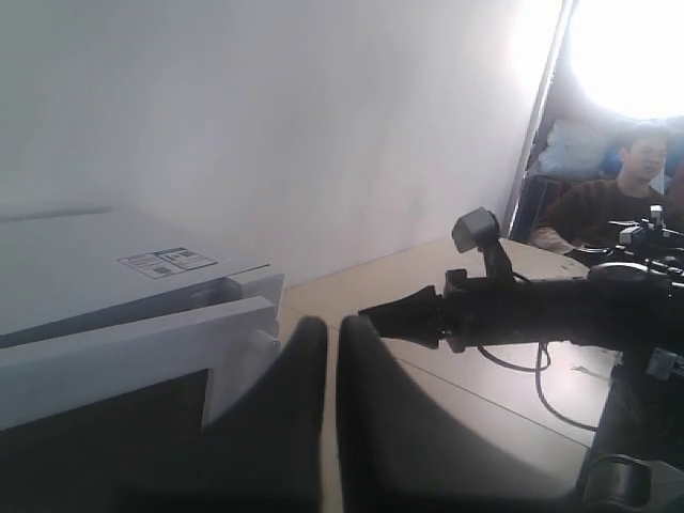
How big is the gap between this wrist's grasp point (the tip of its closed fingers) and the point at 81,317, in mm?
414

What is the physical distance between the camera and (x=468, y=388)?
0.955 m

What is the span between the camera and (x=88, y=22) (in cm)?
66.9

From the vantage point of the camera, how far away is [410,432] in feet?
0.226

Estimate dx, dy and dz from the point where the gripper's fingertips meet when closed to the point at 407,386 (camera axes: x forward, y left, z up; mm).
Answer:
(-35, -9, 7)

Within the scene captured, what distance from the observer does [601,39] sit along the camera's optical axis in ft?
10.220

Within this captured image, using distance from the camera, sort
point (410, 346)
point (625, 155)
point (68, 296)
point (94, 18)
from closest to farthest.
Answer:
point (68, 296) → point (94, 18) → point (410, 346) → point (625, 155)

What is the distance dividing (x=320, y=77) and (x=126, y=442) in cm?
79.4

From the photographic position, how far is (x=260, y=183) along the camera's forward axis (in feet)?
3.388

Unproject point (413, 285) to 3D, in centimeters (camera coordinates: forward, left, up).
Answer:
(143.9, -20.1, -14.5)

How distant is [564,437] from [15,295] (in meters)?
0.799

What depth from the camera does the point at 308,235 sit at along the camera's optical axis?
1.234 meters

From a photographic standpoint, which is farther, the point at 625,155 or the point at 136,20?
the point at 625,155

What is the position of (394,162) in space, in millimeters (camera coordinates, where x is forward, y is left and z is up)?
(1467, -154, 195)

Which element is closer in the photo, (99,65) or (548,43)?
(99,65)

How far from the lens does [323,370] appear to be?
0.292ft

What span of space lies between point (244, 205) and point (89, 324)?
0.563 m

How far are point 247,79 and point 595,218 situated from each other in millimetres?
2140

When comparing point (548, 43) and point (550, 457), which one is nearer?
point (550, 457)

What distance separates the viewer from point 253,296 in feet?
1.987

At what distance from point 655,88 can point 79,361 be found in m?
3.481

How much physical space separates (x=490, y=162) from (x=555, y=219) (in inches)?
29.85

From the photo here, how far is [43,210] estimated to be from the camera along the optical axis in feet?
2.294

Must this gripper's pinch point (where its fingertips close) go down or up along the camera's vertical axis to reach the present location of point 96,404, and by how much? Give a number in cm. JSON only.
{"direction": "down", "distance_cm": 11.5}

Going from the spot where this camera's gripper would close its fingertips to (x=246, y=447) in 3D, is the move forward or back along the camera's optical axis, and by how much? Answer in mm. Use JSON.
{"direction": "back", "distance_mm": 55}

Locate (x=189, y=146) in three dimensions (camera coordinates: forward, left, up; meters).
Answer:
(0.861, 0.245, 0.140)

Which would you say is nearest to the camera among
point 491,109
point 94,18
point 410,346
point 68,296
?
point 68,296
